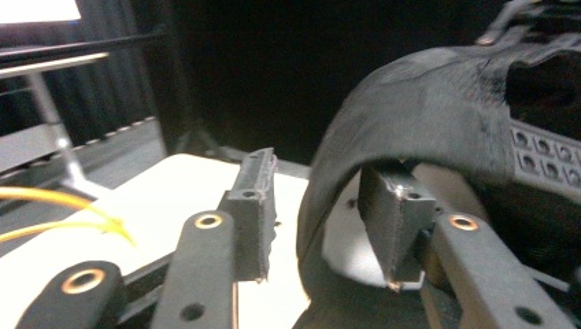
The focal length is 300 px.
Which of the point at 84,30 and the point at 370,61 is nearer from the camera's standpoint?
the point at 370,61

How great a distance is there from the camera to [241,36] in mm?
1294

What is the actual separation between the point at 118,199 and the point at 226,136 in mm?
1105

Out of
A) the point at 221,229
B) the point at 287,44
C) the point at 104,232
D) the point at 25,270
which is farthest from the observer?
the point at 287,44

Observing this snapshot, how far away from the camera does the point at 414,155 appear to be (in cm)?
8.4

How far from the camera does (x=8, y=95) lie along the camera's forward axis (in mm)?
1669

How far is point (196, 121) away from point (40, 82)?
752mm

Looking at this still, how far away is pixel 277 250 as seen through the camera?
0.434 metres

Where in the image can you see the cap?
[439,108]

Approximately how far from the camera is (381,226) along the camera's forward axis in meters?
0.085

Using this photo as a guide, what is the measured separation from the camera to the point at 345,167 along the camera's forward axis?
0.307 ft

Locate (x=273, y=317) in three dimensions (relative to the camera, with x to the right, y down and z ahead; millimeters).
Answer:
(-20, 176, 342)

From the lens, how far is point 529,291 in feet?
0.164

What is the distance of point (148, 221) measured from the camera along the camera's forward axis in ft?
1.626

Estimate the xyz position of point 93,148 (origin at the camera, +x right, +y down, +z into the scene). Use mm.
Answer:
(-1464, -120, 2196)

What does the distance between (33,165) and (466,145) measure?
2.485m

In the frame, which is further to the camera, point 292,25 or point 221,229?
point 292,25

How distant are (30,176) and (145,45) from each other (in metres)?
1.262
